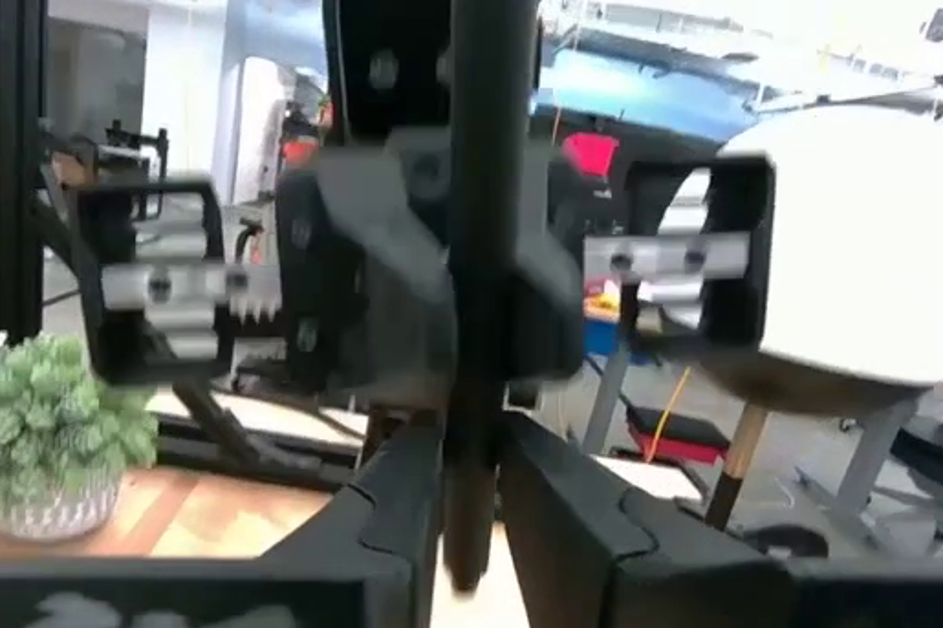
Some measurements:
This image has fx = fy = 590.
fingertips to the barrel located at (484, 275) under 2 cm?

No

